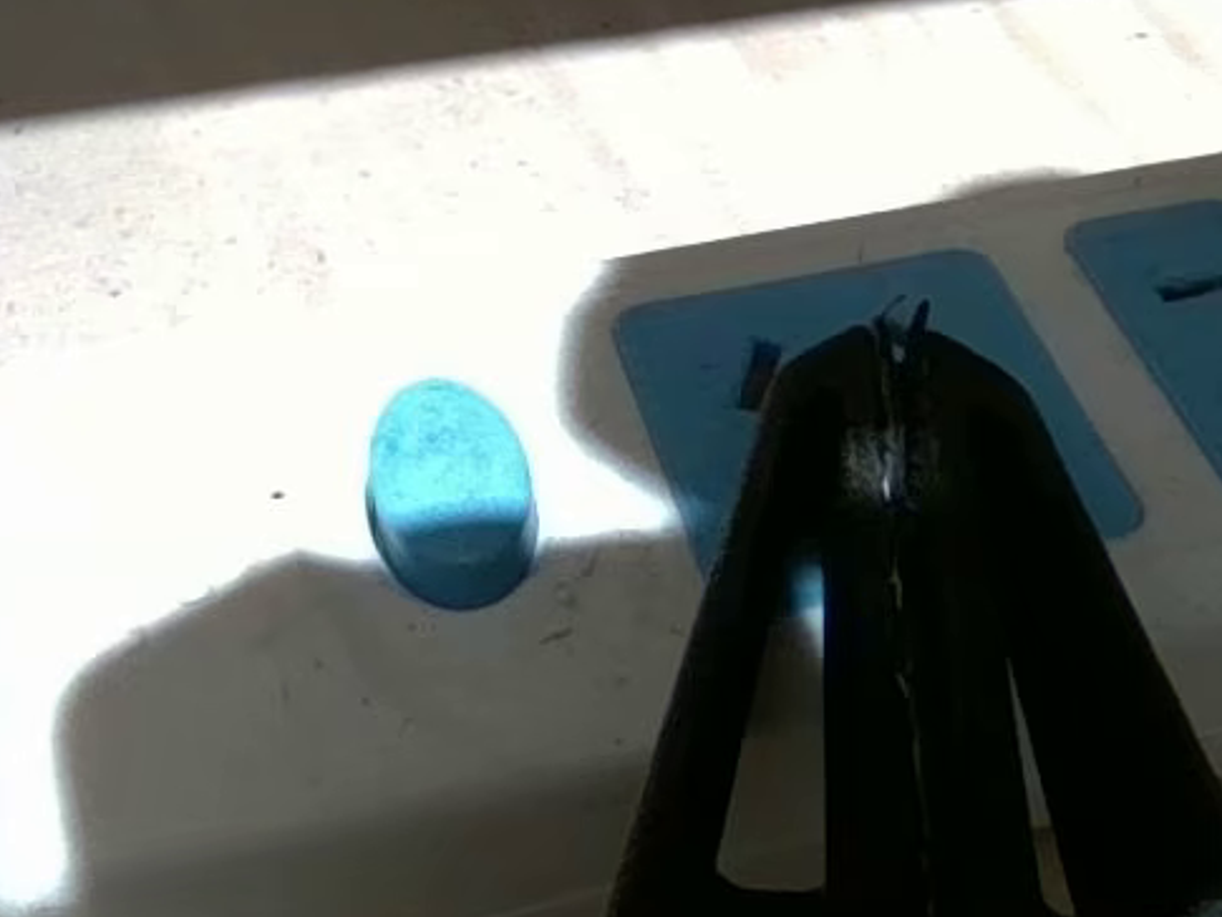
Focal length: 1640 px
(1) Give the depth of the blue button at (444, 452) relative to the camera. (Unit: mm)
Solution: 112 mm or so.
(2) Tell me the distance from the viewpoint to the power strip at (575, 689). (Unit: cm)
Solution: Somewhere near 10.6 cm.
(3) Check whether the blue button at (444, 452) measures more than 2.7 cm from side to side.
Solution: No.
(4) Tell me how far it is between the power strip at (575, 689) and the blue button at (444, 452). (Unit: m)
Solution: approx 0.019 m
